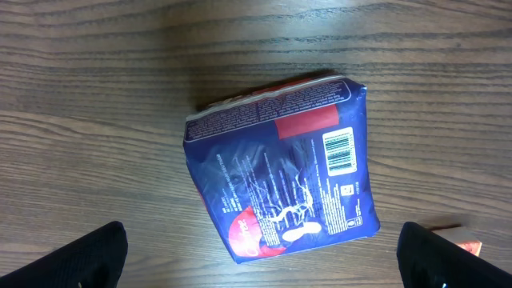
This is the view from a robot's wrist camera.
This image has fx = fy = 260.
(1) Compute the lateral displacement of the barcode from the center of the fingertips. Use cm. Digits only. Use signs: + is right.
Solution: 5.1
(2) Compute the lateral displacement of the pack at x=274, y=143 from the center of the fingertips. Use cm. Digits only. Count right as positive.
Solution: 1.2
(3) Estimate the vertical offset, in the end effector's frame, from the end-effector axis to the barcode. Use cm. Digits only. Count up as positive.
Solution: 0.5
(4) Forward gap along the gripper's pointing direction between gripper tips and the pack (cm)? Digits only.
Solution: 7.3
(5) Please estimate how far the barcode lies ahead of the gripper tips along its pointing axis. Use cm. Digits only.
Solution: 7.5
